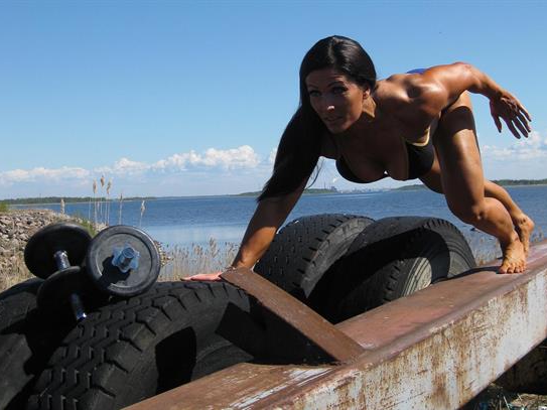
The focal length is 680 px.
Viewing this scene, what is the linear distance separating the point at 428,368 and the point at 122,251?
98 centimetres

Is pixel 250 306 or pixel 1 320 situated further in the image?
pixel 1 320

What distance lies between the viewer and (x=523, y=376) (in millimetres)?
3400

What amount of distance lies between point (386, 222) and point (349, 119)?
997mm

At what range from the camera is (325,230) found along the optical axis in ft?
12.3

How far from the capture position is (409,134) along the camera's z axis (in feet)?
10.6

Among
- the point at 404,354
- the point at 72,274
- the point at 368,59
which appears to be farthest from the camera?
the point at 368,59

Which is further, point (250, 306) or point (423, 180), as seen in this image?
point (423, 180)

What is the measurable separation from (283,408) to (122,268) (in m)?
0.85

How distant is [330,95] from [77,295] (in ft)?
4.36

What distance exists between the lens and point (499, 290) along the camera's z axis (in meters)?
2.46

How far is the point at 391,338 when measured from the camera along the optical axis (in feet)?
6.24

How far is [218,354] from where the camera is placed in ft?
7.67

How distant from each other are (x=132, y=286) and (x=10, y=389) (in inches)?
24.0

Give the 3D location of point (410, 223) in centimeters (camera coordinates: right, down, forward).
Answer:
(75, 10, 371)

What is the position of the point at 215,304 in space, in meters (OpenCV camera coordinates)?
(-0.19, 0.33, 2.25)

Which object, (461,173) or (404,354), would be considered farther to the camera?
(461,173)

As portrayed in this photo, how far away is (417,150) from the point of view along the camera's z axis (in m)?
3.34

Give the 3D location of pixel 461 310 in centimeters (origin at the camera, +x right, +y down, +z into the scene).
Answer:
(61, 34, 219)

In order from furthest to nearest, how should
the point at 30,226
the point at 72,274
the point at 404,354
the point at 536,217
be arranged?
the point at 536,217, the point at 30,226, the point at 72,274, the point at 404,354

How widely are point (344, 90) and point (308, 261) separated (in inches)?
42.7

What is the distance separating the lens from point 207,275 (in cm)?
262

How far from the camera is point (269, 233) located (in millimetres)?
3053
